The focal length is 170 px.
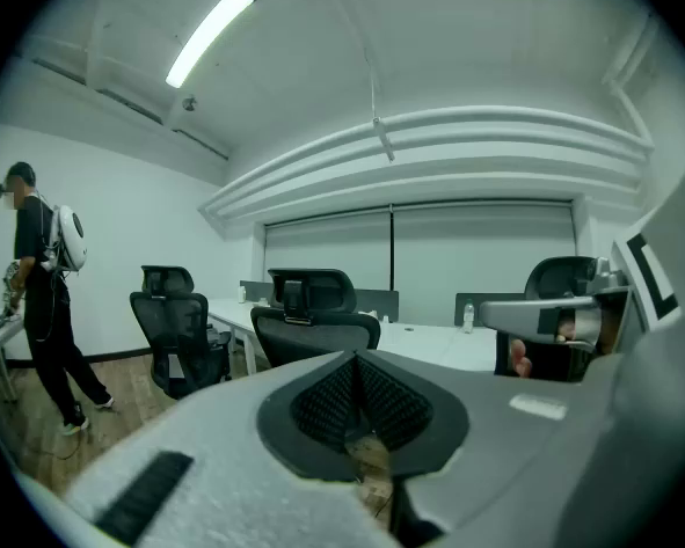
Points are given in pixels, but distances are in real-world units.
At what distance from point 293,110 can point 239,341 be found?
3.275 meters

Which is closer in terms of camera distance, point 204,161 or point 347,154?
point 347,154

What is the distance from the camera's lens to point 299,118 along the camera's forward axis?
5.768ft

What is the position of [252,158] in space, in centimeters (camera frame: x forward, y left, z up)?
(208.5, 131.8, 166.7)

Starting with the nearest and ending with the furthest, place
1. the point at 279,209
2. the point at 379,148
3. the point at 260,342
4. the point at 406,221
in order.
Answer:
1. the point at 260,342
2. the point at 379,148
3. the point at 406,221
4. the point at 279,209

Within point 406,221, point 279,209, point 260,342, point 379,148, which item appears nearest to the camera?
point 260,342

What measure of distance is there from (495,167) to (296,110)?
2.274 metres

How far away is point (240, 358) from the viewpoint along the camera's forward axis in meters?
2.035

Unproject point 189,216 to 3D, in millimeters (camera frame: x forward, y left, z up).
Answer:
(1871, 2081, 771)

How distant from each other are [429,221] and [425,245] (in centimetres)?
20.5

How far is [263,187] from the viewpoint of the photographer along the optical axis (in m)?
1.556

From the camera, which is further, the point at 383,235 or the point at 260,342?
the point at 383,235

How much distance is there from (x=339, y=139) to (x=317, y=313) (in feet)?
3.522

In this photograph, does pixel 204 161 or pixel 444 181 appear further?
pixel 204 161

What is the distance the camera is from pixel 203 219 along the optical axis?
206.2cm

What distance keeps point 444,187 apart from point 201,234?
2.916 m

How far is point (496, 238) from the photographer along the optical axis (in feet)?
3.698

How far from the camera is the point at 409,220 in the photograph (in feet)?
4.738

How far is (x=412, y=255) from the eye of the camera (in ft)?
4.742

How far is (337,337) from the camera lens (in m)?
0.561

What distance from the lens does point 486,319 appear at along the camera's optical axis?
0.138 meters

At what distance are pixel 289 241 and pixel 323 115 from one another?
5.197 feet

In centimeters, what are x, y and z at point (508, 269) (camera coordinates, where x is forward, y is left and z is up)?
(109.3, -134.0, 2.8)
